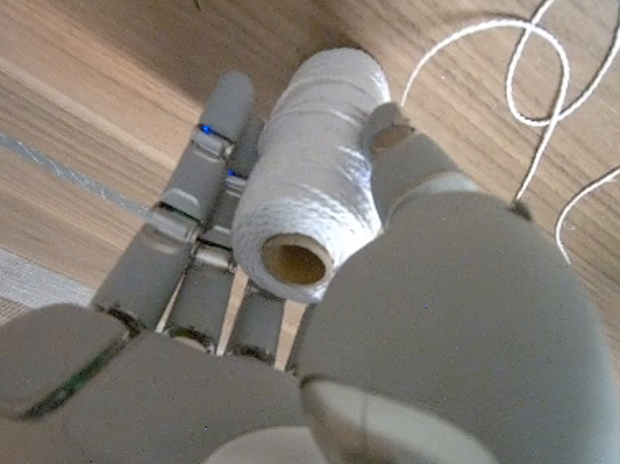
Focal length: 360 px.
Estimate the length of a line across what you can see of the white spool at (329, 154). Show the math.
Physical size: about 10.0 cm
Opposite edges: (284, 296), (362, 51)
Size in pixels = sqrt((362 - 284)^2 + (296 - 51)^2) = 257 px
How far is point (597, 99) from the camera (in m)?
0.154
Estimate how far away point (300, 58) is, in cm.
17.0
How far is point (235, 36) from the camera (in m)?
0.169
